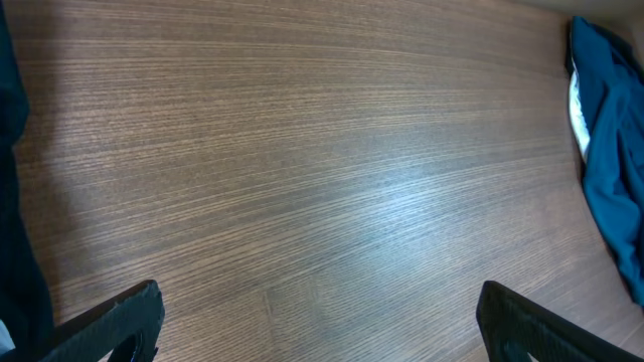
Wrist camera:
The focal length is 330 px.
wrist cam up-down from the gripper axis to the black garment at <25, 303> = Down 4.7cm
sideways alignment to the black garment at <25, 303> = Left 14.0cm
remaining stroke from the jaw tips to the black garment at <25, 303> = 4.1cm
